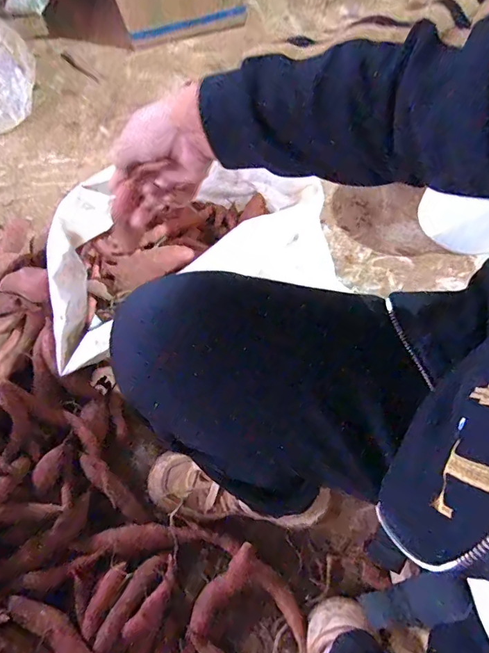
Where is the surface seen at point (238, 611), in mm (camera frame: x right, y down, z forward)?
(-8, 393, 574)

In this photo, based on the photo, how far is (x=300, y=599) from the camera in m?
0.585

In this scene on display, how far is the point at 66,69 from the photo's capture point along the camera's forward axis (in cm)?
110.7

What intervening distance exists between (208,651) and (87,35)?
5.031 ft

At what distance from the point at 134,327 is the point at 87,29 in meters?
1.356

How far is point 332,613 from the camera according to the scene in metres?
0.562

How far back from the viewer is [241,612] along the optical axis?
574 mm

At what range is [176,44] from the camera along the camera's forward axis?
44.95 inches

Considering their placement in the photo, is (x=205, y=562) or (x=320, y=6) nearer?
(x=205, y=562)

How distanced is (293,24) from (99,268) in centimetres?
87.5

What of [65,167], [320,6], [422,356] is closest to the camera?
[422,356]

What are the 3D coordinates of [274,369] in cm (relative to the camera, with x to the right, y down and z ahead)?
(2.3, 3.4, 33.4)

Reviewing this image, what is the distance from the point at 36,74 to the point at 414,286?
3.299 ft

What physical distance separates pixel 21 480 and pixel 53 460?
0.049 metres

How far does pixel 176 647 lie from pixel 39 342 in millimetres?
477

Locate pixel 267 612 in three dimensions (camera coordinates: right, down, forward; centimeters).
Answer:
(3.2, 39.6, 57.8)

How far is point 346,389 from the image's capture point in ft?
1.086

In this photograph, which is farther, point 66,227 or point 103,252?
point 103,252

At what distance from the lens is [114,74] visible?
109.3cm

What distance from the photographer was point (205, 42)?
1.141 m

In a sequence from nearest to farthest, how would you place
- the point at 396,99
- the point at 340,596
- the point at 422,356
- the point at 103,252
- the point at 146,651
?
the point at 396,99 → the point at 422,356 → the point at 146,651 → the point at 340,596 → the point at 103,252

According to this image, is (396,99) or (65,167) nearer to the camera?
(396,99)

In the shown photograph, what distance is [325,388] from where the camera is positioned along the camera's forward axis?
0.332 meters
